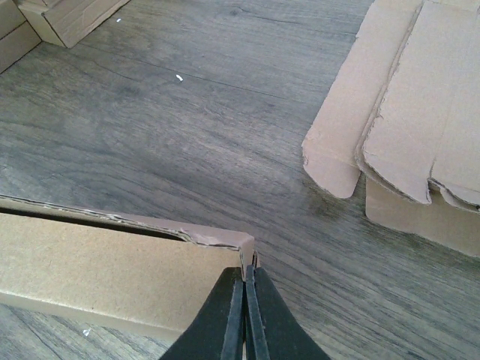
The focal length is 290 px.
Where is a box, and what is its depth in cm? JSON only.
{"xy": [130, 273], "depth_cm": 10.2}
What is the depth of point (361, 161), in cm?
25.0
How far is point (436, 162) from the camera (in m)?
0.250
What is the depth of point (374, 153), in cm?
25.3
